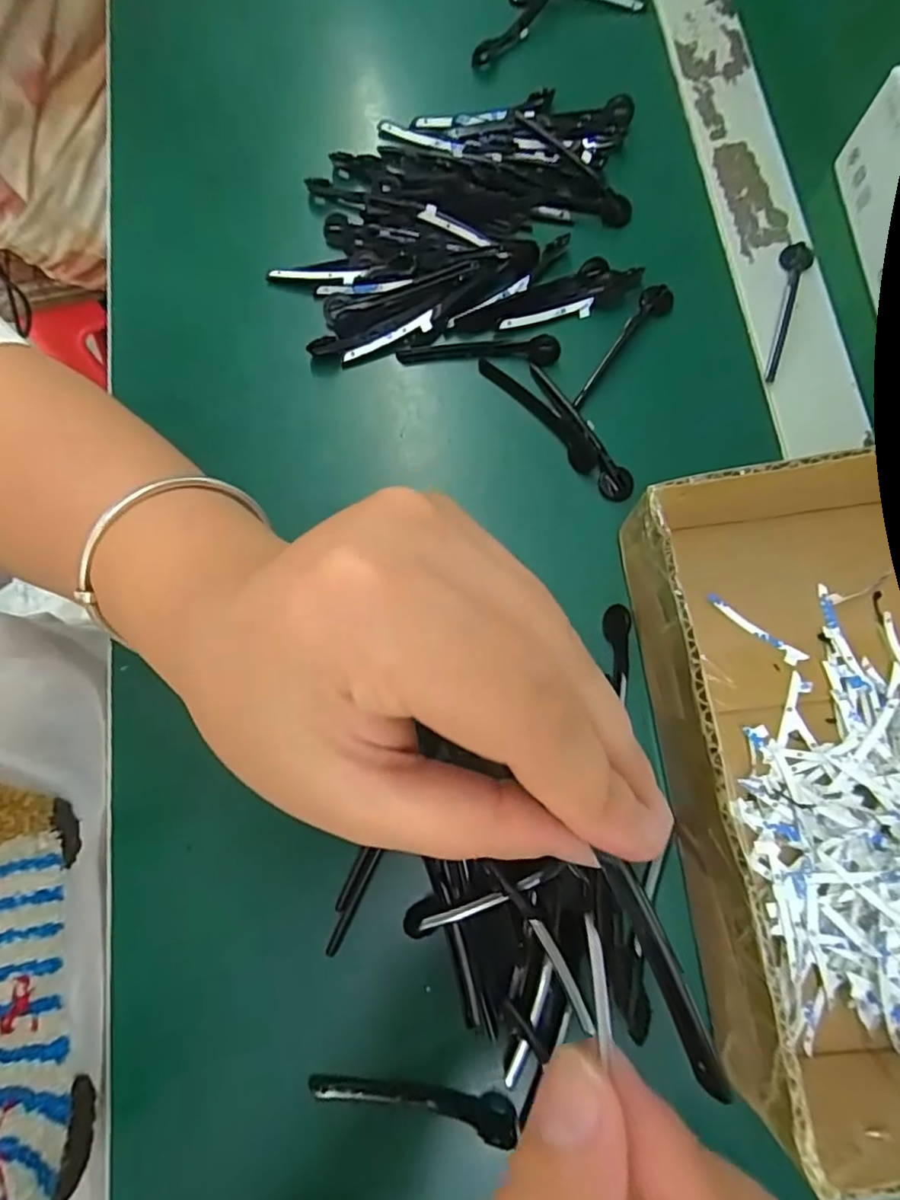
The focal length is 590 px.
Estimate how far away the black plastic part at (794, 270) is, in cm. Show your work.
Edge pixels: (809, 246), (764, 383)
Actual size ≈ 6.6 cm
Size in the image = √((809 - 764)² + (383 - 246)²) = 144 px
Depth = focal length × actual size / size in the image = 590 × 6.6 / 144 = 27.0 cm
